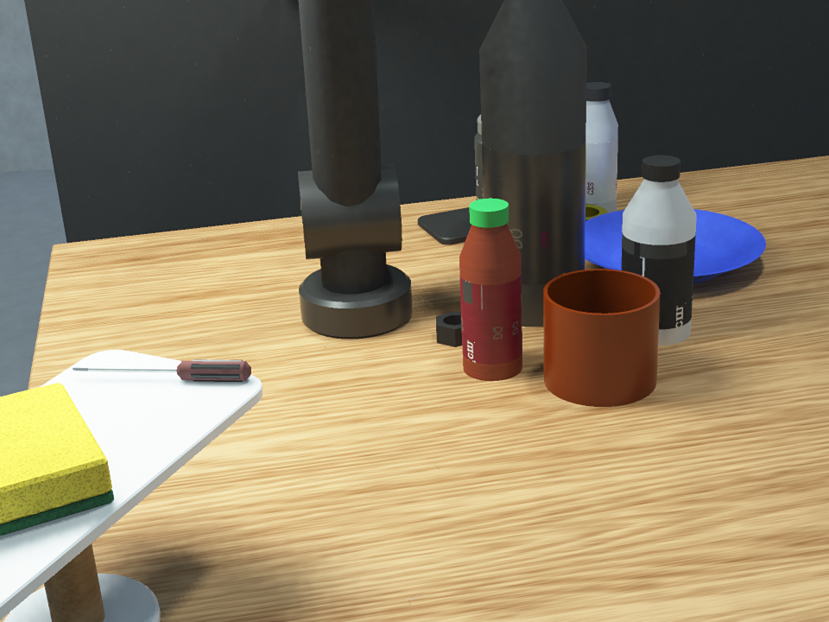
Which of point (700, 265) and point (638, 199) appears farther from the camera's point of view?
point (700, 265)

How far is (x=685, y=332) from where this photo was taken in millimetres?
1026

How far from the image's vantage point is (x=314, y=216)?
1.02 metres

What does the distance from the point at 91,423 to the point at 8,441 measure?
2.82 inches

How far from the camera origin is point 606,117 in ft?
4.17

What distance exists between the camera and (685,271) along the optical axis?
39.39 inches

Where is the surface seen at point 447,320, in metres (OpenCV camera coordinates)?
(0.029, 0.009, 1.056)

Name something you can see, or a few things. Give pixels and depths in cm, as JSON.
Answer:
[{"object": "nut", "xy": [449, 329], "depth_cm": 103.4}]

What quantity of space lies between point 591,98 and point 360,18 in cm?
40.2

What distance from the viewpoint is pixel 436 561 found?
2.507ft

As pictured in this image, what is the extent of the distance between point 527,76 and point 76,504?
524 millimetres

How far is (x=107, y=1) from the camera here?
1.46 metres

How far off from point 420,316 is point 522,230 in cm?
13.0

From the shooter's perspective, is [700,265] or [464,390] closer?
[464,390]

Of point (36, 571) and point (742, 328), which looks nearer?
point (36, 571)

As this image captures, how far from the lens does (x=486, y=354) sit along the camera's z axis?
97.0 cm

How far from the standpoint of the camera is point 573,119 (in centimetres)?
100.3

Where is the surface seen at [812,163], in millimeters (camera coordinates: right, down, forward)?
(465, -172, 1436)
